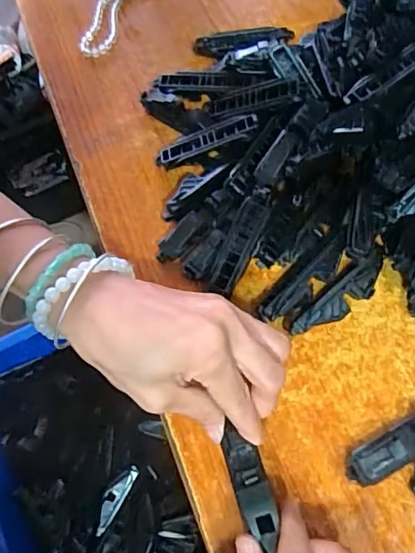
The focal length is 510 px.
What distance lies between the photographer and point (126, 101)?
1.294ft

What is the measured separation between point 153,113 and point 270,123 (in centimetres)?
9.8

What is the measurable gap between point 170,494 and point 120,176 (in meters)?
0.433

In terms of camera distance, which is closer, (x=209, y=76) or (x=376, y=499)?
(x=376, y=499)

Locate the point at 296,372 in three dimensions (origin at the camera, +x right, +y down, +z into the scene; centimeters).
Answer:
(5.4, 5.6, 32.2)

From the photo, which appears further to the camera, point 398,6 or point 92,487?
point 92,487

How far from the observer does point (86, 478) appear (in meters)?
0.633

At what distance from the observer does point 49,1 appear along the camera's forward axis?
44.4cm

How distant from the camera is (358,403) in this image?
0.315 m

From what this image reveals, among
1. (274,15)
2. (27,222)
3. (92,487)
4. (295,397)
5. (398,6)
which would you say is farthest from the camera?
(92,487)

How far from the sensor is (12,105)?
75.2cm

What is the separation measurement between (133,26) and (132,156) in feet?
0.465

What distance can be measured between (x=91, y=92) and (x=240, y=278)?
0.202 meters

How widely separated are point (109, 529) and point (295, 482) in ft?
1.317

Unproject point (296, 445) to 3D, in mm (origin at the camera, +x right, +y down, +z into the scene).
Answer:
(50, 95, 308)

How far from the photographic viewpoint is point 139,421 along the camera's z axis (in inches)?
26.38

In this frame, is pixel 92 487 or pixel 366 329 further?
pixel 92 487

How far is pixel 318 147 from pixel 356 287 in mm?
93

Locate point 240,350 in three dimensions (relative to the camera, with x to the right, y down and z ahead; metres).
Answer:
(0.016, 0.035, 0.260)

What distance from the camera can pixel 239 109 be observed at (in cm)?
36.2

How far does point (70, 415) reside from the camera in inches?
26.19

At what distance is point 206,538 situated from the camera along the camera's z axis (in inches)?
11.36

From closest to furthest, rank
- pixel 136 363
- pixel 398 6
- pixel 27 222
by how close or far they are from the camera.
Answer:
pixel 136 363
pixel 27 222
pixel 398 6
